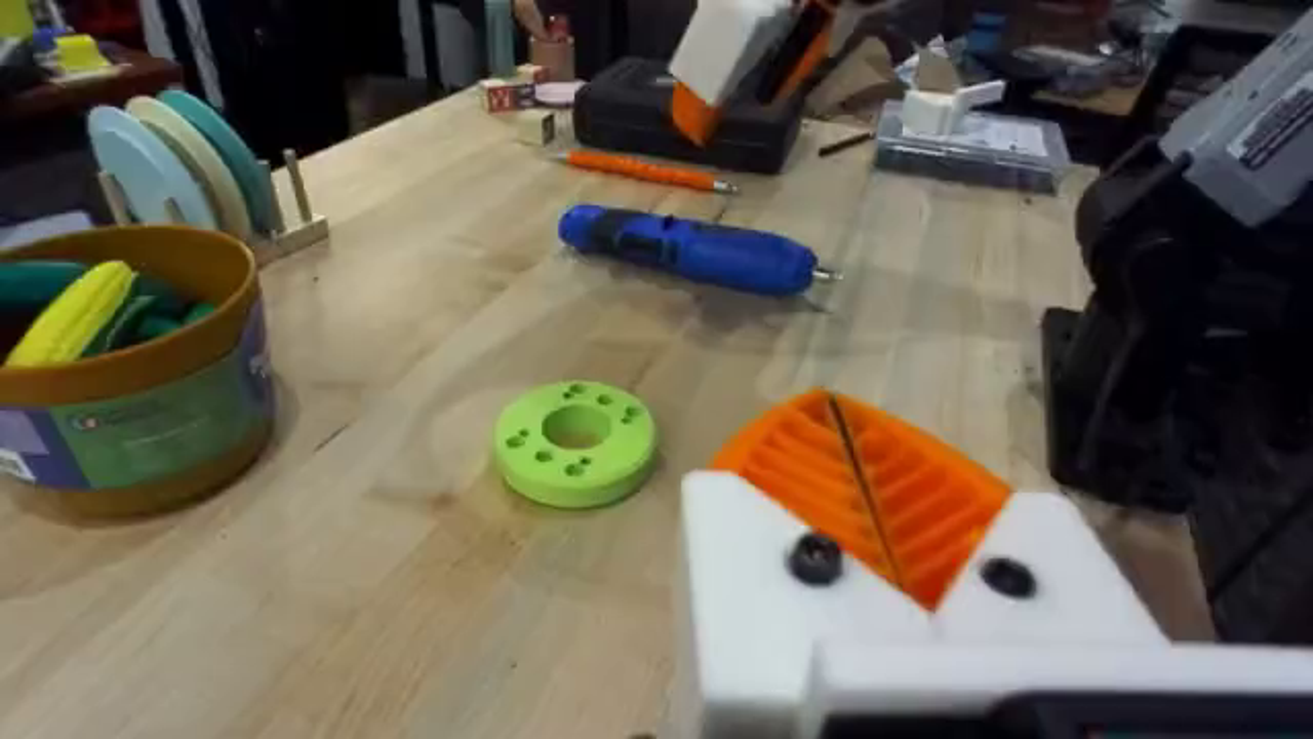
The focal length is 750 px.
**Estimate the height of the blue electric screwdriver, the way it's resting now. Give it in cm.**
4.3 centimeters

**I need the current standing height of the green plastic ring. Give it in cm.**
2.1 centimeters

